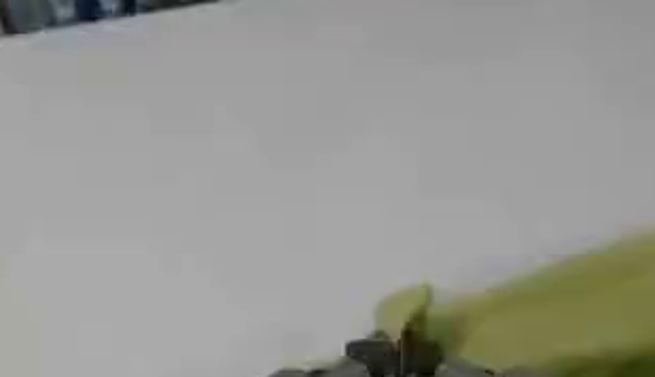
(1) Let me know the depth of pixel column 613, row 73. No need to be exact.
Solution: About 0.42 m.
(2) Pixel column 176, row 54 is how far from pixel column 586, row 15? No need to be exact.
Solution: About 0.29 m.
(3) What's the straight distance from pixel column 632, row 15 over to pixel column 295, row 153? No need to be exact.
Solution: About 0.27 m.
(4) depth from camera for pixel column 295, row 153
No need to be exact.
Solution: About 0.38 m.
